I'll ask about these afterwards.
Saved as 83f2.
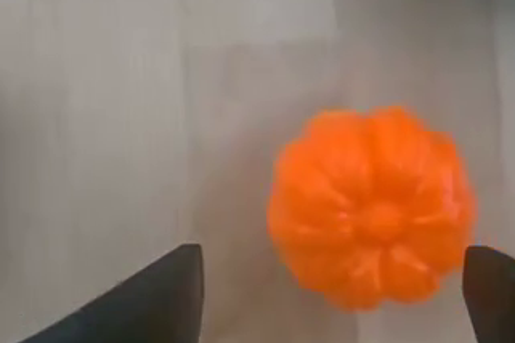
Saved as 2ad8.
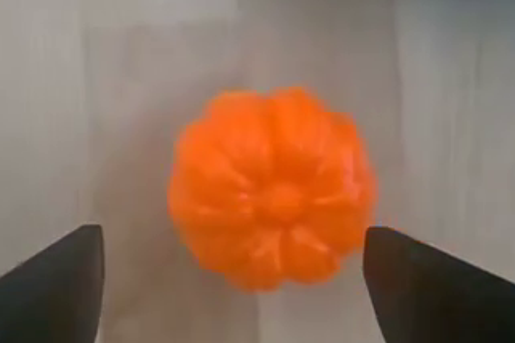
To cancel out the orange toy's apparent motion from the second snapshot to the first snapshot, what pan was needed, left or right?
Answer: right
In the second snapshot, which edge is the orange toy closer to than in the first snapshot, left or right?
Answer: left
